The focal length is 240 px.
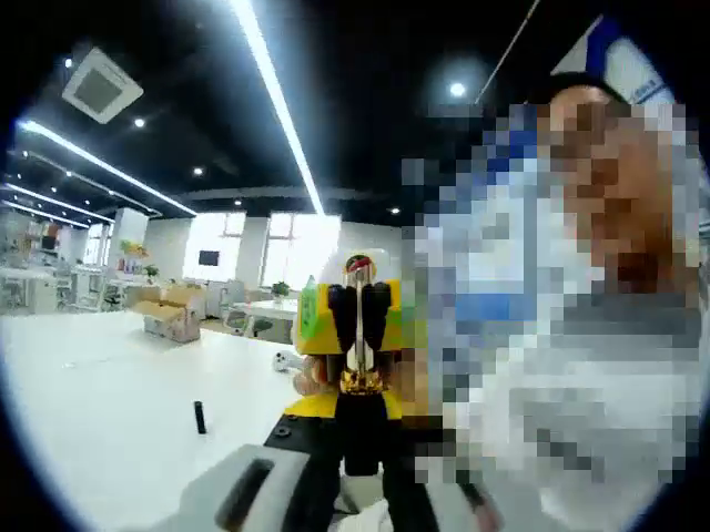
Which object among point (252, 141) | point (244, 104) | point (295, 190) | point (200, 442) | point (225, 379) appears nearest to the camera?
point (200, 442)

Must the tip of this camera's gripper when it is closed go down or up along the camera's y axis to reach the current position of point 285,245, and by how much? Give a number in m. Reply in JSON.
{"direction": "up", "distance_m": 0.771}

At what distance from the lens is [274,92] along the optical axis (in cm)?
142.7

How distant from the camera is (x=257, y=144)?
2.684 meters

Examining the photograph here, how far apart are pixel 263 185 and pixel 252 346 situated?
13.118 ft

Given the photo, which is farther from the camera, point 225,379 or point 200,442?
point 225,379

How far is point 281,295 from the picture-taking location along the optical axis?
2.960 m

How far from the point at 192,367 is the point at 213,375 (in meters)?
0.079

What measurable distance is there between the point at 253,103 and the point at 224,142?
960 mm

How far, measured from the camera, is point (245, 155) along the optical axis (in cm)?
291.7

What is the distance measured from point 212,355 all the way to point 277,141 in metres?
3.043

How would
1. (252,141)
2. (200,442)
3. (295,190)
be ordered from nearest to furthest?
(200,442) < (252,141) < (295,190)

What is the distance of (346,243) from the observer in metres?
4.889

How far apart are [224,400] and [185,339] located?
447 millimetres

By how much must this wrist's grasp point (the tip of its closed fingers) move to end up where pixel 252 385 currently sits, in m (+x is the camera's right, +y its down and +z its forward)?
(-0.255, 0.202, 0.350)

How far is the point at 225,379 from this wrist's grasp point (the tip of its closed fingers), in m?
0.513

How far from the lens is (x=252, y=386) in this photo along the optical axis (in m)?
0.470

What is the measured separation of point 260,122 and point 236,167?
4.348 feet

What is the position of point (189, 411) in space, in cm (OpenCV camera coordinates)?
(-30.6, 23.7, 28.3)

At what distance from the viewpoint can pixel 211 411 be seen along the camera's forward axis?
31.1 cm

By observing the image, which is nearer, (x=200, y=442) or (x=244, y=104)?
(x=200, y=442)

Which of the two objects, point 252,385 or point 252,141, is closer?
point 252,385

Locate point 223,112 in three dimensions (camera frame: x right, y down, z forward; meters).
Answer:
(-1.610, -1.960, 1.867)

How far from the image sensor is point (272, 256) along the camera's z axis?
15.626 feet

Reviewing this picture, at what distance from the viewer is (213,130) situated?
7.052 ft

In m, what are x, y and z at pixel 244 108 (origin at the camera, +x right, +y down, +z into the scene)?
(-1.321, -1.950, 1.888)
